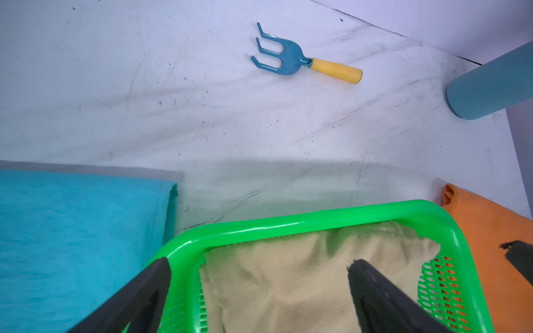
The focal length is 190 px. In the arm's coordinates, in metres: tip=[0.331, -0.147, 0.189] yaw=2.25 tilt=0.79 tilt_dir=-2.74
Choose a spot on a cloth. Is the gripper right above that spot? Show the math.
Cloth: pixel (274, 283)
Going straight down, the gripper lands at: (237, 245)
Offset right in the picture ≈ 0.042 m
Offset up in the picture ≈ -0.038 m
Picture right, in the arm's axes = (cos(yaw), sin(yaw)) = (cos(2.25), sin(2.25)) = (-0.628, 0.778)
Picture up, in the arm's axes = (-sin(yaw), cos(yaw)) = (-0.778, -0.628)
Move = offset right × picture right + offset up × picture up = 0.042 × (-0.628, 0.778) + (-0.038) × (-0.778, -0.628) = (0.003, 0.057) m
New position = tip + move = (0.331, -0.147) + (0.003, 0.057) = (0.334, -0.090) m
Length of the move = √(0.003² + 0.057²) = 0.057 m
Lined up (within 0.02 m)? 0.057 ≥ 0.02, so no
